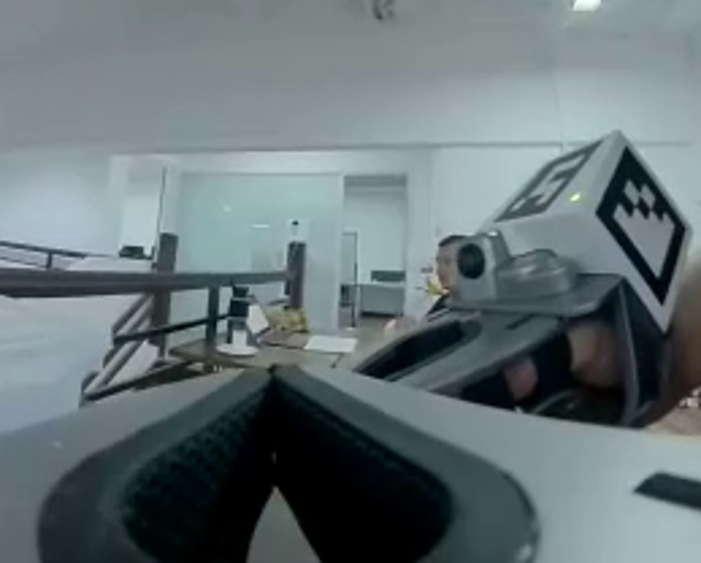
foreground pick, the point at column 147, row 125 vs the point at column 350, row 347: the point at column 350, row 347
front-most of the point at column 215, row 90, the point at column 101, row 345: the point at column 101, row 345
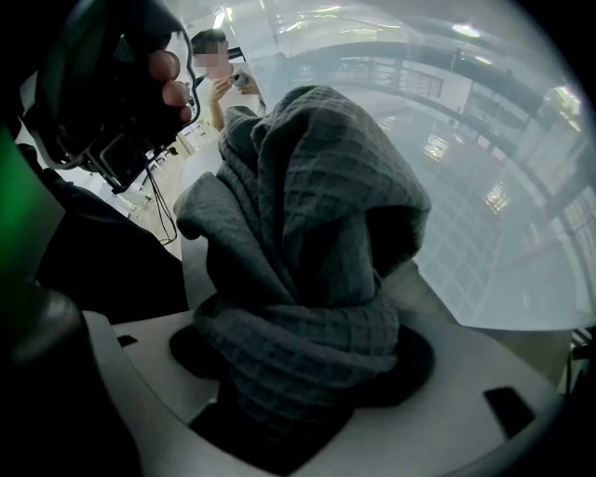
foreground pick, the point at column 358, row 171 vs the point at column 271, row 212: the point at column 358, row 171
